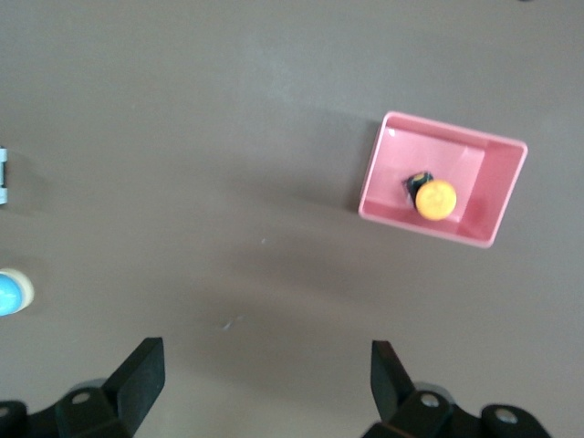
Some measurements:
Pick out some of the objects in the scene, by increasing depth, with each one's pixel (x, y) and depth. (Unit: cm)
yellow round lid: [435, 200]; 34.9 cm
small black object: [413, 183]; 38.3 cm
pink plastic bin: [484, 169]; 40.5 cm
light blue plastic object: [16, 293]; 47.4 cm

